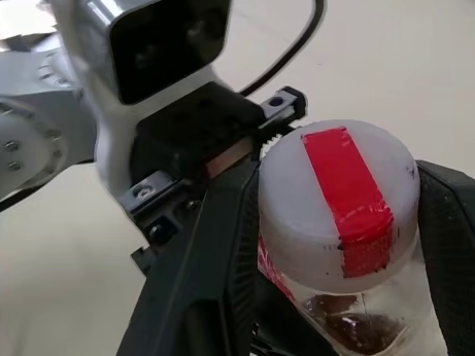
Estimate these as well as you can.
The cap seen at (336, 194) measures 0.034 m across.
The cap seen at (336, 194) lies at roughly 0.087 m from the camera.
